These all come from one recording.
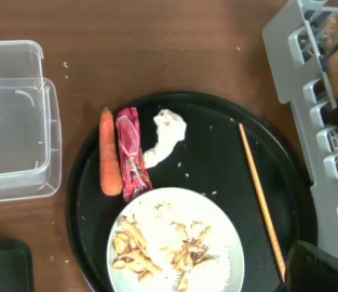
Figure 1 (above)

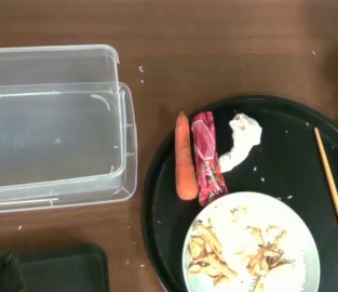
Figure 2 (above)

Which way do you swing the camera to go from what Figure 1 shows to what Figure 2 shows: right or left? Left.
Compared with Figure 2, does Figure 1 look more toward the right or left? Right.
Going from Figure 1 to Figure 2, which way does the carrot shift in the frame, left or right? Right.
